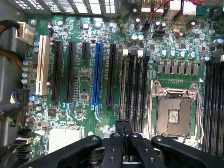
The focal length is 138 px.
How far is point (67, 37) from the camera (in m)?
0.210
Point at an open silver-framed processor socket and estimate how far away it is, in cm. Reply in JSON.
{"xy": [174, 112], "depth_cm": 20.1}
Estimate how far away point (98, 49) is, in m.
0.201
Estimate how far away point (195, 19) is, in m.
0.203
